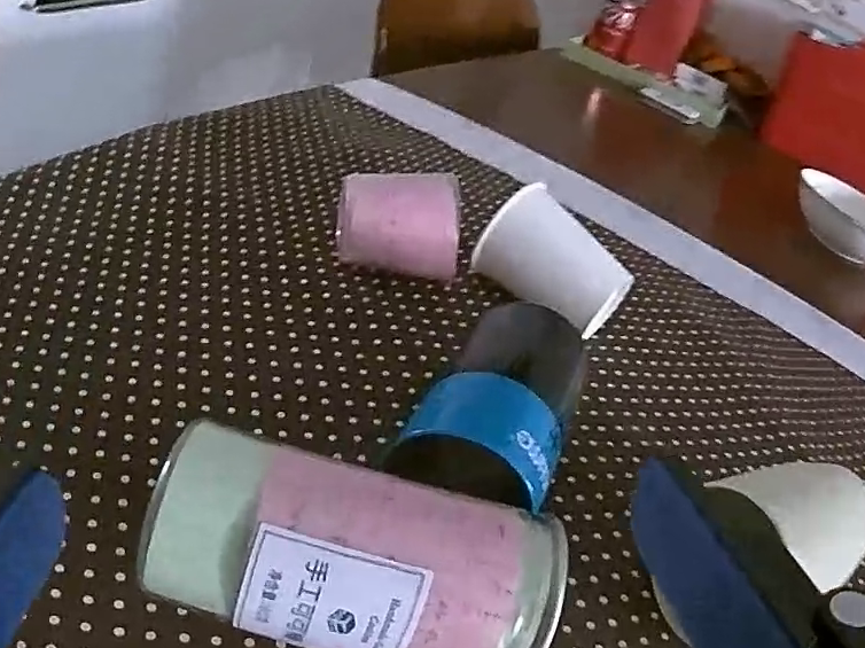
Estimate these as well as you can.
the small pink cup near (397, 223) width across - 73mm
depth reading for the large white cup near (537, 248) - 428mm
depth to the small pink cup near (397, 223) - 423mm
